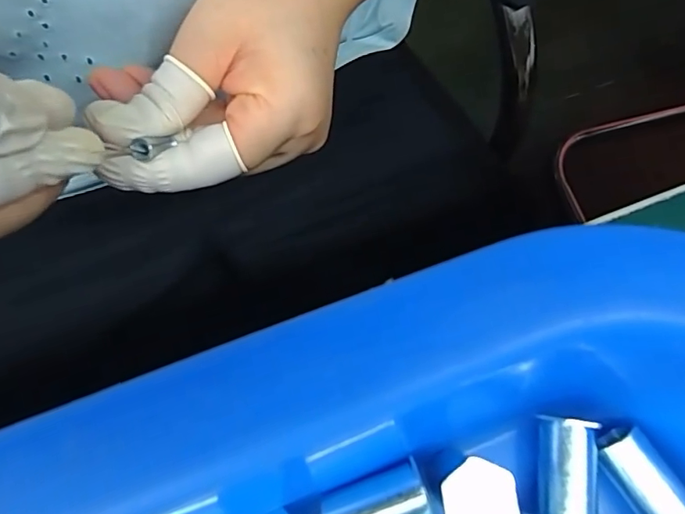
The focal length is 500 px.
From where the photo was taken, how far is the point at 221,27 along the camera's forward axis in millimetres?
171

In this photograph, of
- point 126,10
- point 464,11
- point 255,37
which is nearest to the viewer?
point 255,37

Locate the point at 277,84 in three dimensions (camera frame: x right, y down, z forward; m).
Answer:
(-0.022, -0.061, 0.169)

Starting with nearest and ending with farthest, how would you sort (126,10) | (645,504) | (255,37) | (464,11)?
1. (645,504)
2. (255,37)
3. (126,10)
4. (464,11)

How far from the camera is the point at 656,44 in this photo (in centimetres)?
103.8

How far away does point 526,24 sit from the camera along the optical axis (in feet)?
1.188

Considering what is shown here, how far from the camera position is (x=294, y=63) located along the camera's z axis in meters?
0.171

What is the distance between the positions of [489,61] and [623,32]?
1.901 ft

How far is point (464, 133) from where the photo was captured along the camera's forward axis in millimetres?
427

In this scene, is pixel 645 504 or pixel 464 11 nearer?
pixel 645 504

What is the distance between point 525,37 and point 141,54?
0.951 feet

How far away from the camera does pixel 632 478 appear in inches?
3.16

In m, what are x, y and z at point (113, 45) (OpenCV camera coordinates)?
(-0.103, -0.096, 0.219)

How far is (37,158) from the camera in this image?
0.424ft

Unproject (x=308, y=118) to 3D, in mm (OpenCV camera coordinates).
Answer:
(-12, -51, 177)

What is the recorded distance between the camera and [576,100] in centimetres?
116.8

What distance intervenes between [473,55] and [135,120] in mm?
725

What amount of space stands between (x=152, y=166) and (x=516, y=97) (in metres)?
0.334

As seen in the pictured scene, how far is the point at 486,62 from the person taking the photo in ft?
2.506

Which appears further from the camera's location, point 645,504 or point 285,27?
point 285,27

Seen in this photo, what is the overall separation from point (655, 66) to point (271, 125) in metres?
1.171

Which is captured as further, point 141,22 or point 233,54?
point 141,22

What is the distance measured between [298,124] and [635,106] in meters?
1.139
